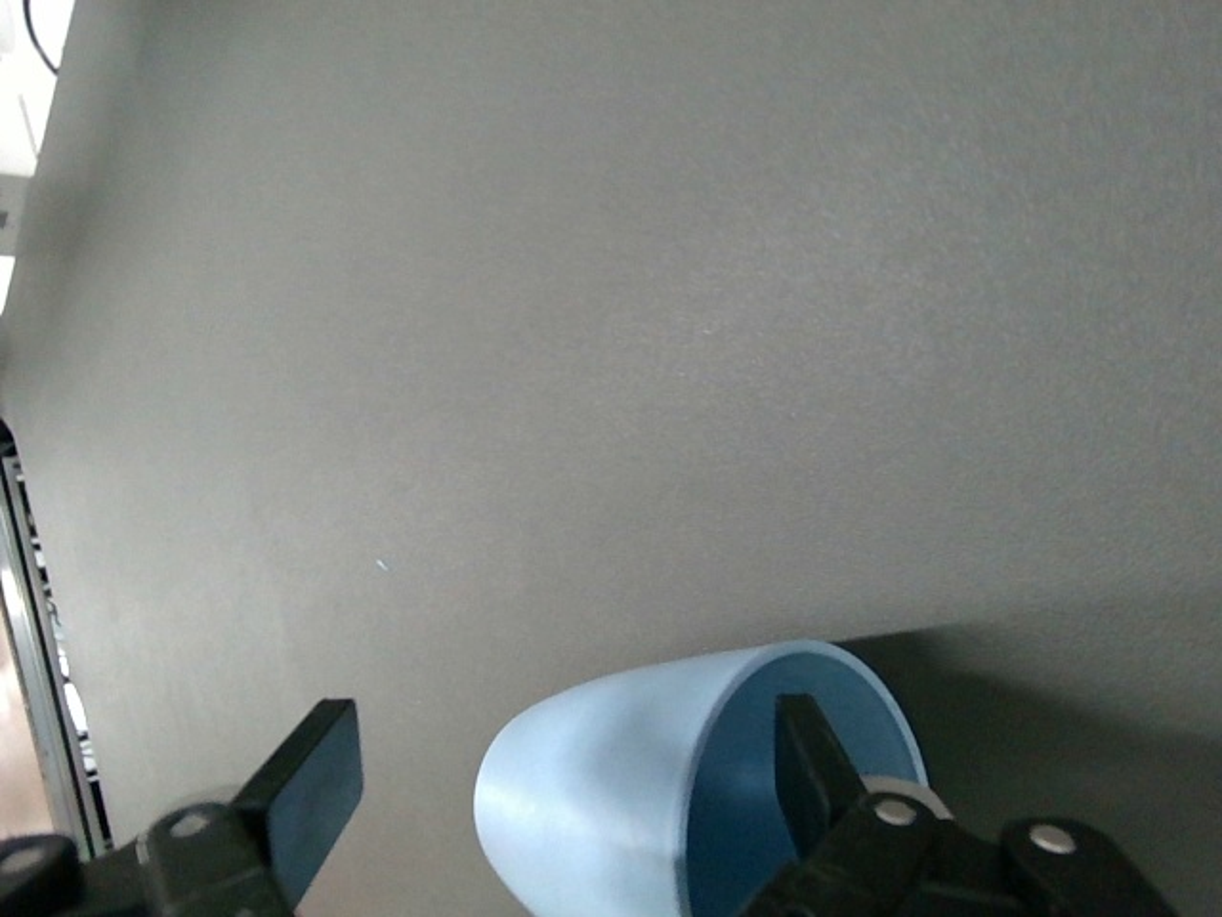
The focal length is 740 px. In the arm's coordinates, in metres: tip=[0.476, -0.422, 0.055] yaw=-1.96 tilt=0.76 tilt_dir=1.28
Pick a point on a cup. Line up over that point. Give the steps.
Cup: pixel (611, 782)
Going straight down, the gripper lands at: (575, 743)
Offset right in the image ≈ 0.016 m
Offset up in the image ≈ 0.000 m
Image right, in the arm's axes = (cos(yaw), sin(yaw)) = (cos(-1.96), sin(-1.96)) = (-0.379, -0.925)
Image up, in the arm's axes = (-sin(yaw), cos(yaw)) = (0.925, -0.379)
Move = offset right × image right + offset up × image up = 0.016 × (-0.379, -0.925) + 0.000 × (0.925, -0.379) = (-0.006, -0.015) m
Goal = tip + move = (0.476, -0.422) + (-0.006, -0.015) = (0.470, -0.437) m
Length of the move = √((-0.006)² + (-0.015)²) = 0.016 m
Lined up before the move (within 0.02 m)? 0.016 < 0.02, so yes
